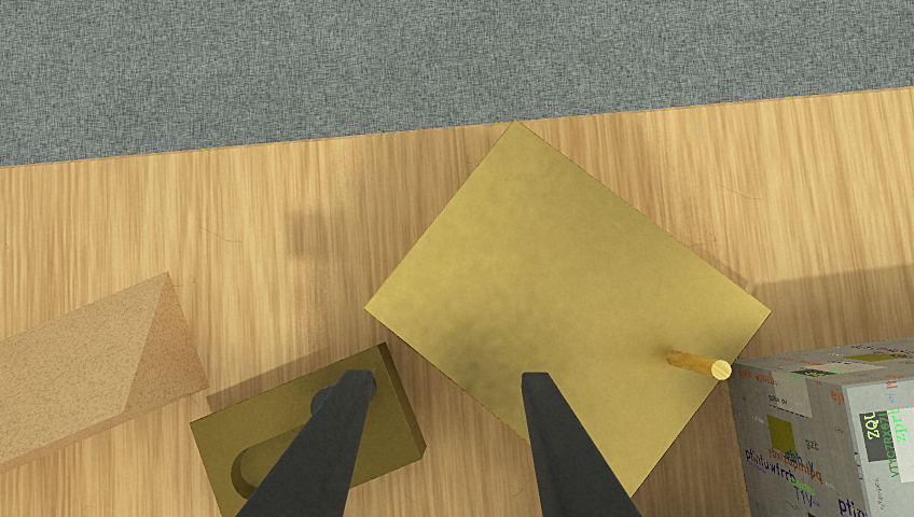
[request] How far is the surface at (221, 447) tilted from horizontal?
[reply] 0°.
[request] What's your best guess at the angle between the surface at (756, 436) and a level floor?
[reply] 90°.
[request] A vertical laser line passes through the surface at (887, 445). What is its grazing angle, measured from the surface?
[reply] 90°.
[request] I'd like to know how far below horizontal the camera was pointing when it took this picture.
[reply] 84°.
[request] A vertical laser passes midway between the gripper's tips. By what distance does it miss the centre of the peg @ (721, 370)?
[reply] 85 millimeters.
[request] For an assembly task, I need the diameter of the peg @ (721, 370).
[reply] 6 millimeters.
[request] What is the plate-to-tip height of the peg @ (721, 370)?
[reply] 41 millimeters.
